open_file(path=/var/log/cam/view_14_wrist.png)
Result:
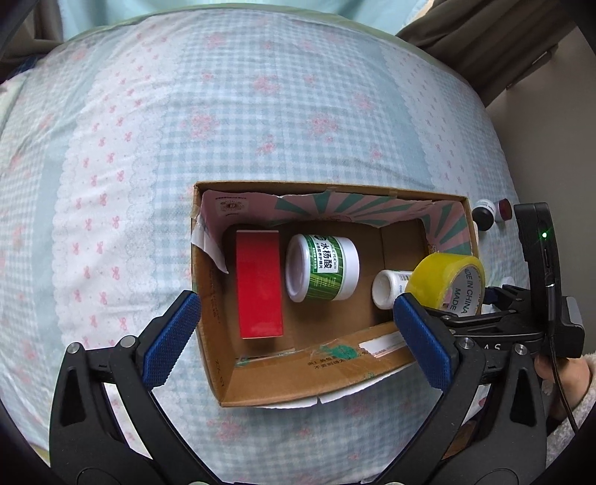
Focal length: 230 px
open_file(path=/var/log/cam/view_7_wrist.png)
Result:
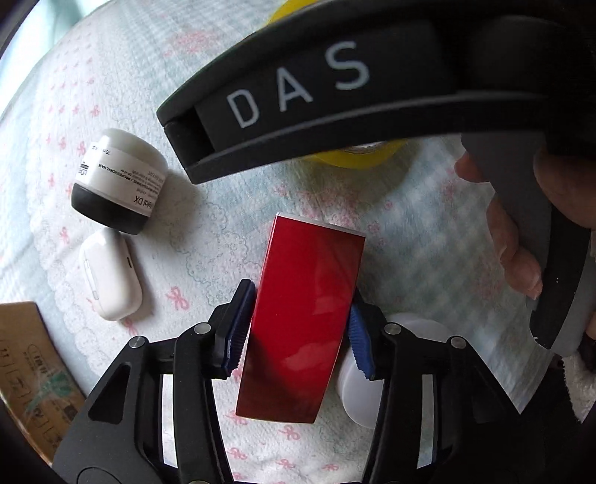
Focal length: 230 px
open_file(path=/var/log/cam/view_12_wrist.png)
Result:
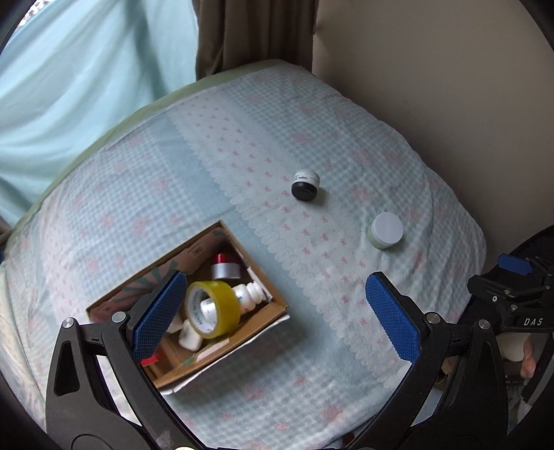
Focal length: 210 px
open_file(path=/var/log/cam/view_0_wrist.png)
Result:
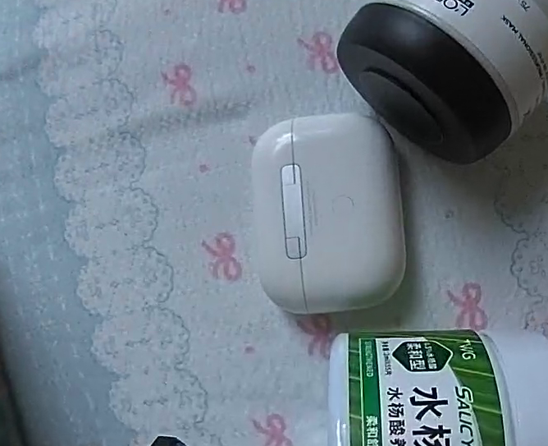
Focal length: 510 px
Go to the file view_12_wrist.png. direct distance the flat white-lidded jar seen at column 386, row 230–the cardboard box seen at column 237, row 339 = 335 mm
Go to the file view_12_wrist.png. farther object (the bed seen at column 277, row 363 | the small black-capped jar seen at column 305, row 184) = the small black-capped jar
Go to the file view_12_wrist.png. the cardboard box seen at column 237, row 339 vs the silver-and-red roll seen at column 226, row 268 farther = the silver-and-red roll
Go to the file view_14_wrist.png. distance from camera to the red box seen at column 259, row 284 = 207 mm
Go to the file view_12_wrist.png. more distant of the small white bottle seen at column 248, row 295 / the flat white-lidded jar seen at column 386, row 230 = the flat white-lidded jar
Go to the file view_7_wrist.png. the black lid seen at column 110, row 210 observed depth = 83 mm
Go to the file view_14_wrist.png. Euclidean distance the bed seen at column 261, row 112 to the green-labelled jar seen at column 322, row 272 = 230 mm
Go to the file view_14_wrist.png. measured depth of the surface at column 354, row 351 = 207 mm
